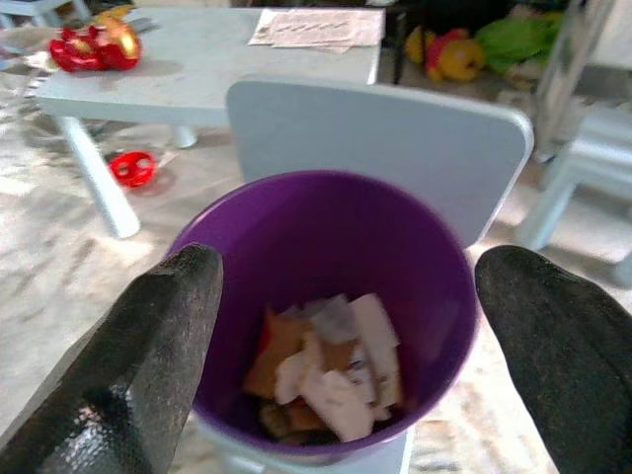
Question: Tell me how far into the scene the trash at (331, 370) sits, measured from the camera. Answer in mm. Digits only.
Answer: 548

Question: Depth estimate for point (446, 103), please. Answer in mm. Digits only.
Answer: 446

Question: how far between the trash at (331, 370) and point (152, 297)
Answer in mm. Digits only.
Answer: 513

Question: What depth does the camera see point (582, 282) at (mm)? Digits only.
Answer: 75

